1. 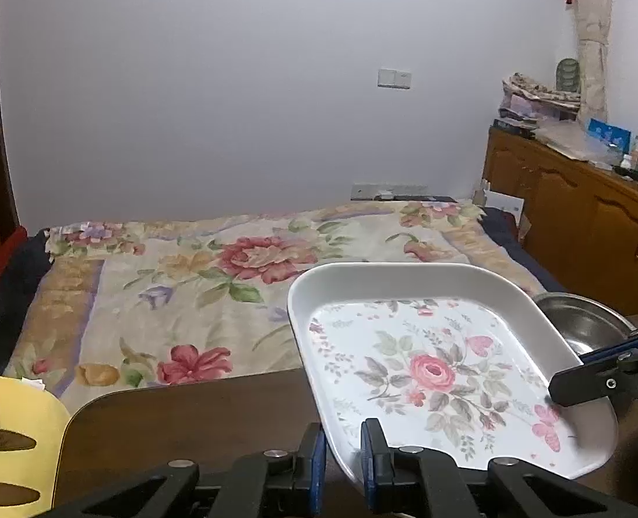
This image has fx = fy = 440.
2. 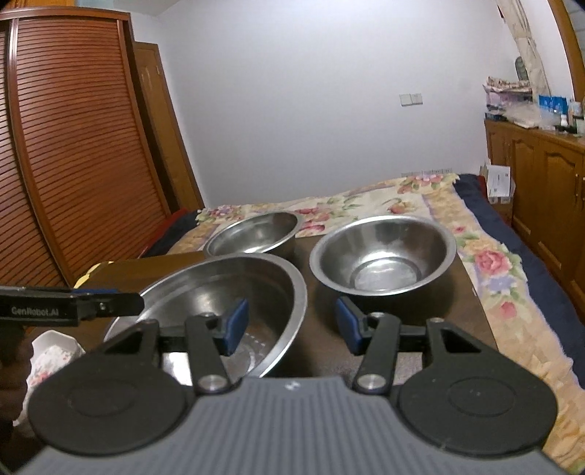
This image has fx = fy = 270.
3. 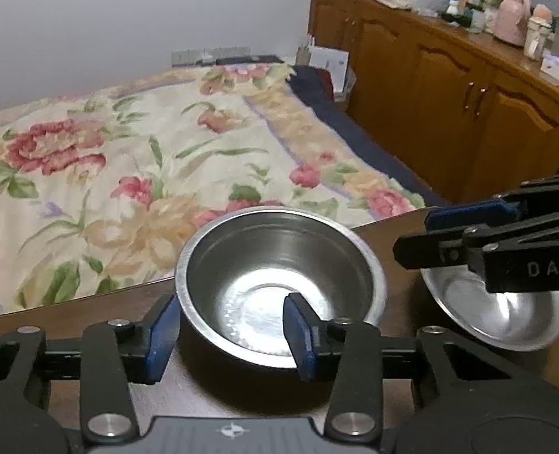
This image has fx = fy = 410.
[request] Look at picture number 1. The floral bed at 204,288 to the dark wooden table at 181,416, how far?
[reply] about 27.3 inches
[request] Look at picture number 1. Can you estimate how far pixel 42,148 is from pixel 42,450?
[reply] about 71.4 inches
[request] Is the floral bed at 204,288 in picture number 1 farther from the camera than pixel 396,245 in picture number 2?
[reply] yes
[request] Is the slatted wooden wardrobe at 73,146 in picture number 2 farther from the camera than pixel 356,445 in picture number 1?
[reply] yes
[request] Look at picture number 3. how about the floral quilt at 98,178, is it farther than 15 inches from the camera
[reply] yes
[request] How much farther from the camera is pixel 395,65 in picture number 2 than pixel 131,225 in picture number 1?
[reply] 11.4 inches
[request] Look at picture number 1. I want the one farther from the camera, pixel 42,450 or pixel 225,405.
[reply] pixel 42,450
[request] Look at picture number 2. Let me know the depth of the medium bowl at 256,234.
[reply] about 14.5 inches
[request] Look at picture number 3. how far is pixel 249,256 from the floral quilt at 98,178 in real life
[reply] about 24.9 inches
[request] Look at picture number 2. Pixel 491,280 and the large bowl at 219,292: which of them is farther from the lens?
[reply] pixel 491,280
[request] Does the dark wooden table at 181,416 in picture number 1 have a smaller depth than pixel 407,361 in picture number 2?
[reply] no
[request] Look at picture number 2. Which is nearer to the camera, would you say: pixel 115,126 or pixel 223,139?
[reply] pixel 115,126
